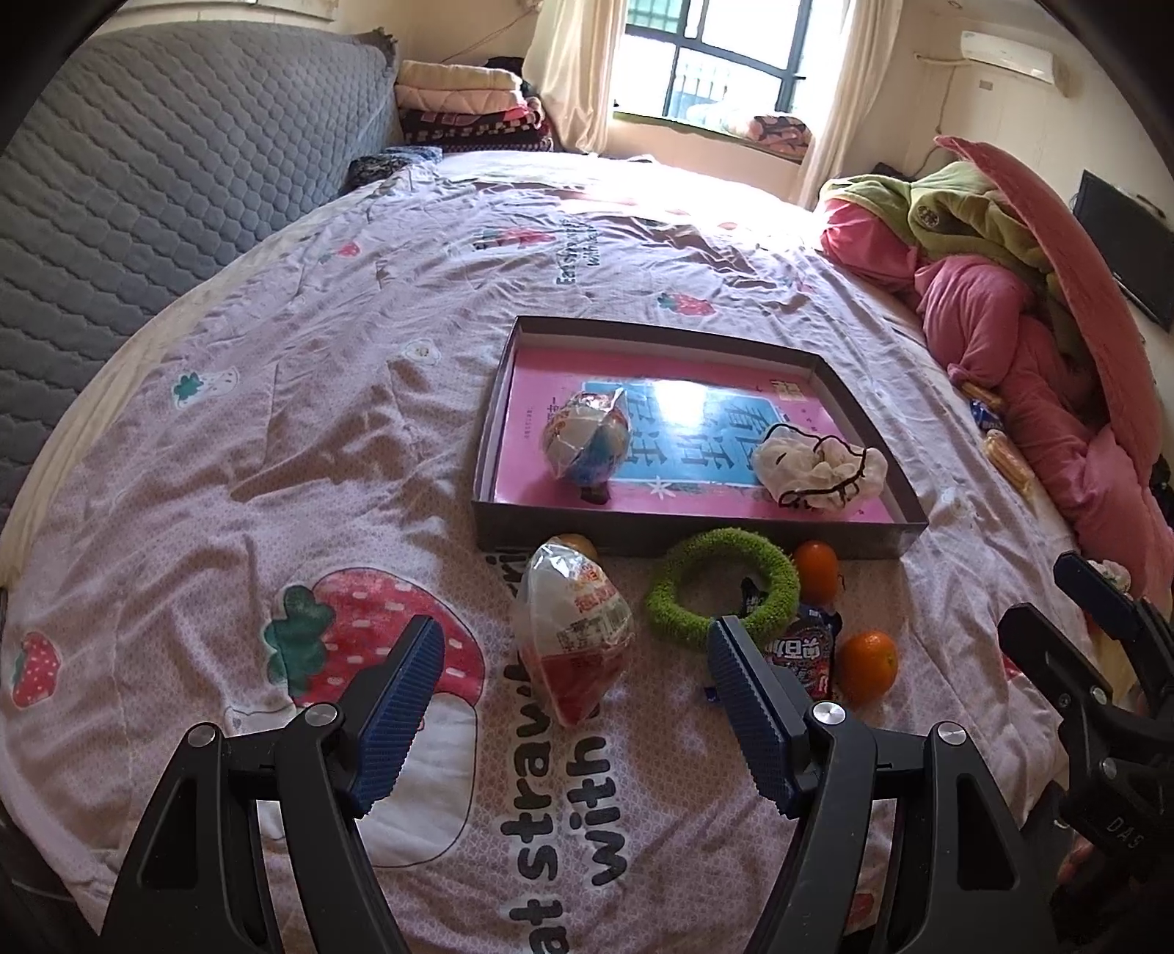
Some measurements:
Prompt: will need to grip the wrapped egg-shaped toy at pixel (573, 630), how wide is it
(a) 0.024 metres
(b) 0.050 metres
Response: (b) 0.050 metres

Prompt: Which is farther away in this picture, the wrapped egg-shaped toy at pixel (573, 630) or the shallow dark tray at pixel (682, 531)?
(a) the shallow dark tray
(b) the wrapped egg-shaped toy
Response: (a) the shallow dark tray

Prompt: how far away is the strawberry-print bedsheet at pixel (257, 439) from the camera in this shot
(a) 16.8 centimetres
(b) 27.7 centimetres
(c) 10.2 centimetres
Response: (b) 27.7 centimetres

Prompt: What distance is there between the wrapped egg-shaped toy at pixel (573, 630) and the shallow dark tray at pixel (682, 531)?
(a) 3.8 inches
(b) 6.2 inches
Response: (a) 3.8 inches

